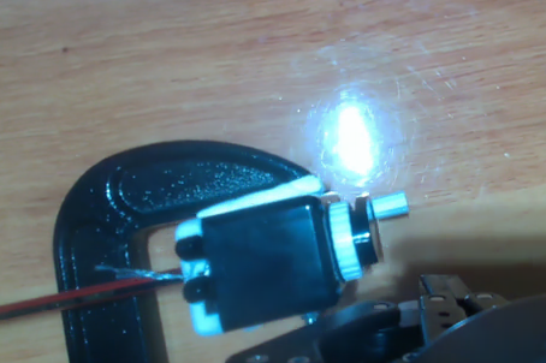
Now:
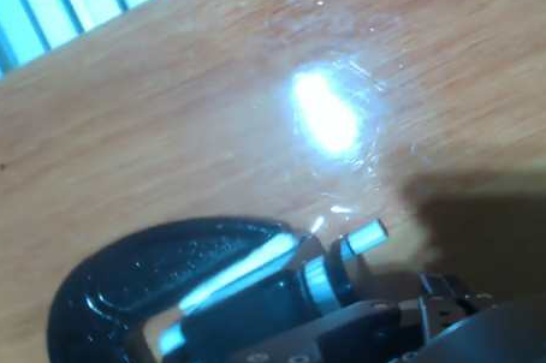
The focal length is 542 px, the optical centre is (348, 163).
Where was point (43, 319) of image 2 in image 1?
[59, 201]
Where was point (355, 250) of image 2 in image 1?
[376, 213]
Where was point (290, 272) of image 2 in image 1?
[316, 200]
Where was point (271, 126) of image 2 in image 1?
[325, 81]
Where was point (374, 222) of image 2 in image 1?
[401, 192]
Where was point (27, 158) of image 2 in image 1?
[90, 48]
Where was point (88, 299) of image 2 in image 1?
[108, 192]
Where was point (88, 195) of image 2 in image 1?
[137, 98]
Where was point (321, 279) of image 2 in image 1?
[344, 219]
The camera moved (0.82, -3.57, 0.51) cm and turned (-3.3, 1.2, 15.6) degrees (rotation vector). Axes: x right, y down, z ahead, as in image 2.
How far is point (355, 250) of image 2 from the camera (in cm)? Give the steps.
Match in image 1: (376, 213)
Lens distortion: small
Without the rotation = (376, 213) rotated by (3.3, -1.2, -15.6) degrees = (373, 174)
Shift in y = 174 - 250 = -76 px
Pixels from centre = 174 - 163 = 11 px
Depth = (focal length × move down - pixels from centre × move ahead) / shift = (542 × (-3.57) - 11 × 0.51) / (-76) = (-1934.94 - 5.61) / (-76) = -1940.55 / (-76) = 25.5 cm
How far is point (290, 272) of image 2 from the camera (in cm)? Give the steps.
Match in image 1: (316, 200)
Lens distortion: small
Without the rotation = (316, 200) rotated by (3.3, -1.2, -15.6) degrees = (312, 178)
Shift in y = 178 - 272 = -94 px
Pixels from centre = 178 - 163 = 15 px
Depth = (focal length × move down - pixels from centre × move ahead) / shift = (542 × (-3.57) - 15 × 0.51) / (-94) = (-1934.94 - 7.65) / (-94) = -1942.59 / (-94) = 20.7 cm
